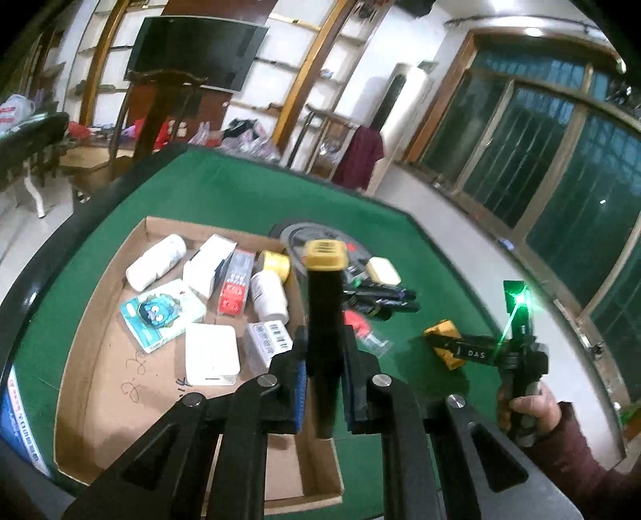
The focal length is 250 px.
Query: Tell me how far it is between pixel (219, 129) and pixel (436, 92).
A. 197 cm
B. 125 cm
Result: A.
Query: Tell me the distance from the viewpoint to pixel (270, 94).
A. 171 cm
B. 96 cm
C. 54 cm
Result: A.
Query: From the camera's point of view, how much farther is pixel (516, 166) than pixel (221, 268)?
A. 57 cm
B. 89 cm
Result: B.
